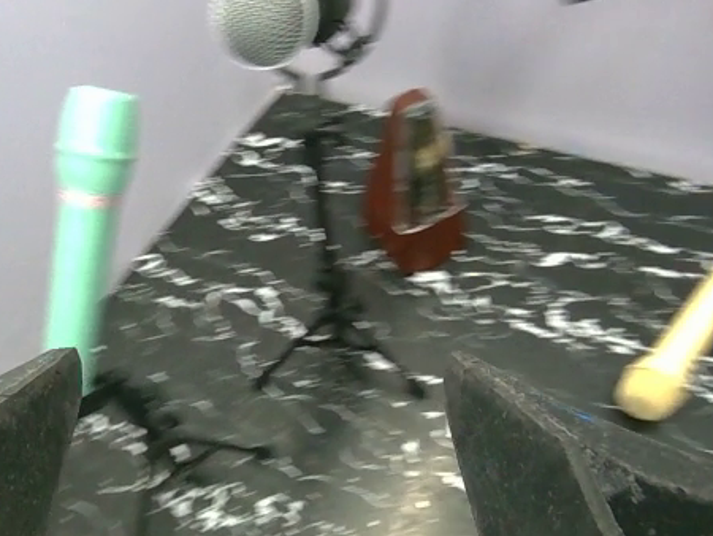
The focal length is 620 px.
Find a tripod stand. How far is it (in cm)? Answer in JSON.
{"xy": [338, 329], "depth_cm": 65.0}
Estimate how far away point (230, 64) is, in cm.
87.0
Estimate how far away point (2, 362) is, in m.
0.68
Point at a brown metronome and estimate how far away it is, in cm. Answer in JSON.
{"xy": [415, 205], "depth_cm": 67.9}
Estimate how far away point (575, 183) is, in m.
0.77
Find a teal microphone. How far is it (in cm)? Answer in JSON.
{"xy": [99, 126], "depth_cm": 36.6}
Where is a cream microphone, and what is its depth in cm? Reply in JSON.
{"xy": [651, 392], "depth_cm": 55.7}
